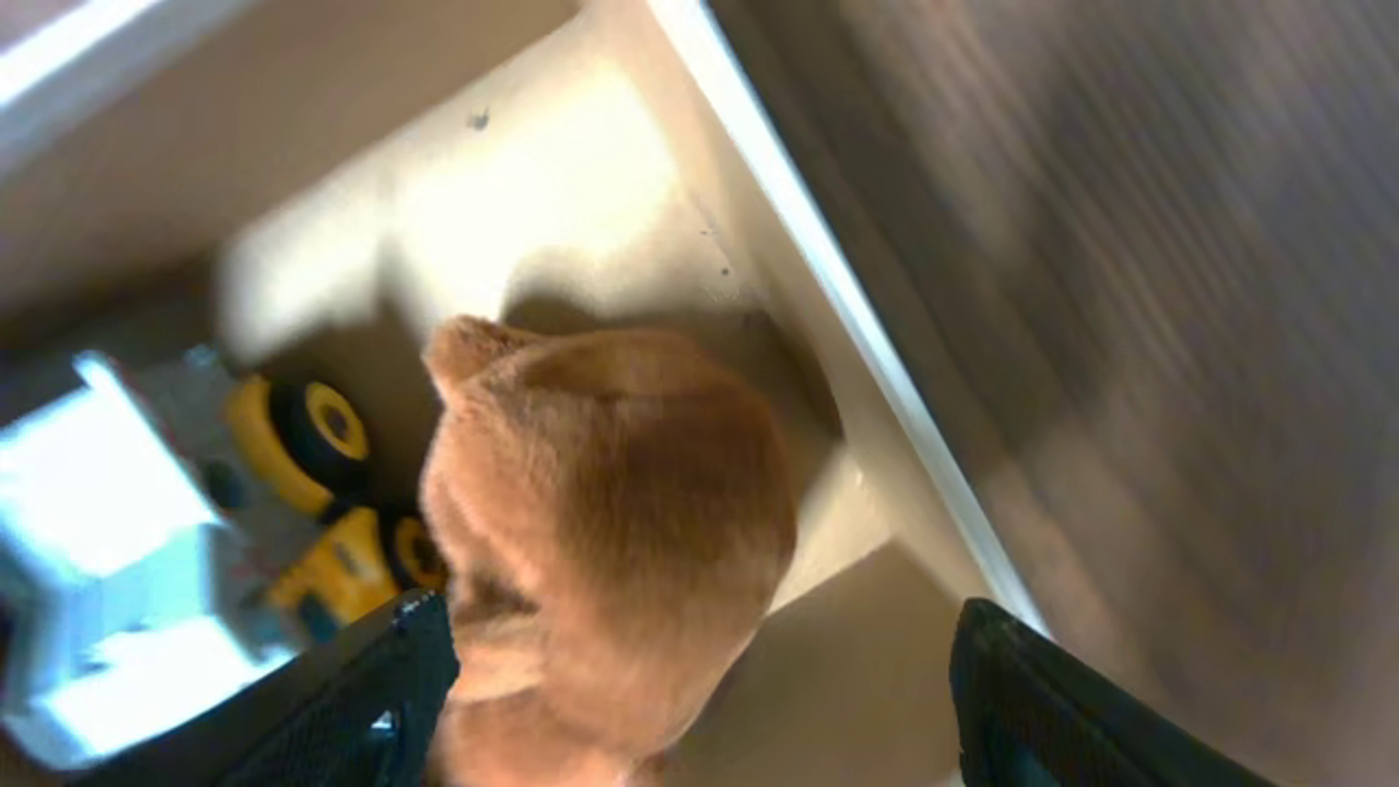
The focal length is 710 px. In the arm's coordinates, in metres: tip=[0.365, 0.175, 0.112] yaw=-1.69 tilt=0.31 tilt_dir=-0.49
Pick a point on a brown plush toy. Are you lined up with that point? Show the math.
Brown plush toy: at (608, 510)
Spot straight below the gripper: (666, 532)
Gap right in the image ≈ -0.012 m
Gap up in the image ≈ 0.006 m
Image right, in the arm's axes = (cos(yaw), sin(yaw)) = (cos(-1.69), sin(-1.69)) = (-0.119, -0.993)
Image up, in the arm's axes = (-sin(yaw), cos(yaw)) = (0.993, -0.119)
Move = gap right * image right + gap up * image up = -0.012 * (-0.119, -0.993) + 0.006 * (0.993, -0.119) = (0.007, 0.011) m
Target = tip + move = (0.365, 0.175) + (0.007, 0.011) = (0.372, 0.186) m
Distance to move = sqrt(0.007^2 + 0.011^2) = 0.013 m
Lined up (within 0.02 m)? 0.013 < 0.02, so yes
